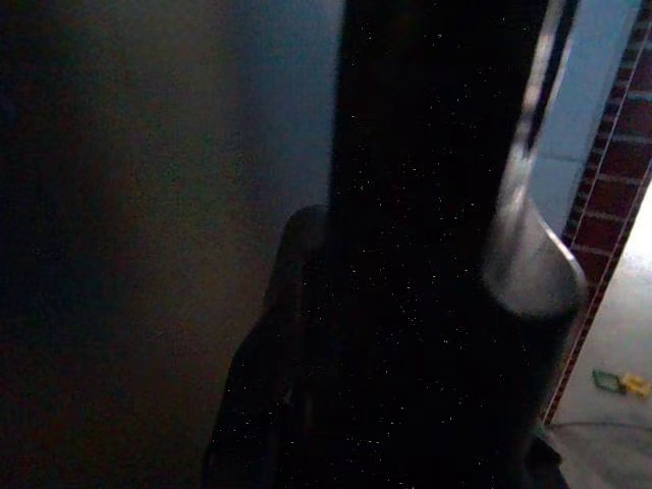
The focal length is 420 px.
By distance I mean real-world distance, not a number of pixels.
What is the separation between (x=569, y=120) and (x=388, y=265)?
1.719 feet

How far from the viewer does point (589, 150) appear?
48.2 centimetres

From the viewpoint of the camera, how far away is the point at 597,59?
0.447 m

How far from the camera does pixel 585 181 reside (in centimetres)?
49.7

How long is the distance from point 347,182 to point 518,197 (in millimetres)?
23

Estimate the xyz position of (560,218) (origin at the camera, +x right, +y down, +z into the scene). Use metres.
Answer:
(0.296, -0.032, 0.528)

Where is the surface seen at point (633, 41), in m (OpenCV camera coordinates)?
(0.314, -0.208, 0.427)

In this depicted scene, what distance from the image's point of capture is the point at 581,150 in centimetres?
48.7

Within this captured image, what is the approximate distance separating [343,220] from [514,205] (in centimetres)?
2.4

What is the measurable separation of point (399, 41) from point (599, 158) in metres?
0.531

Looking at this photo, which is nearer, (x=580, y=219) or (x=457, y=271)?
(x=457, y=271)

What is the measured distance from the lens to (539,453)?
0.225 feet

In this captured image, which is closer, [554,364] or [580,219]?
[554,364]

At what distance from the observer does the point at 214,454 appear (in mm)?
66

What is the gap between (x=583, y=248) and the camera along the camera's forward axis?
1.737 ft

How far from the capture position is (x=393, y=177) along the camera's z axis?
55mm

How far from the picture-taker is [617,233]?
50.4cm

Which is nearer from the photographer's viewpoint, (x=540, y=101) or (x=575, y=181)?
(x=540, y=101)

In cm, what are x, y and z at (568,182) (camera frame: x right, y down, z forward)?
(29.4, -7.4, 50.7)

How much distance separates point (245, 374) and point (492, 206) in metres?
0.048

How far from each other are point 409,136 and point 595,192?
542 millimetres
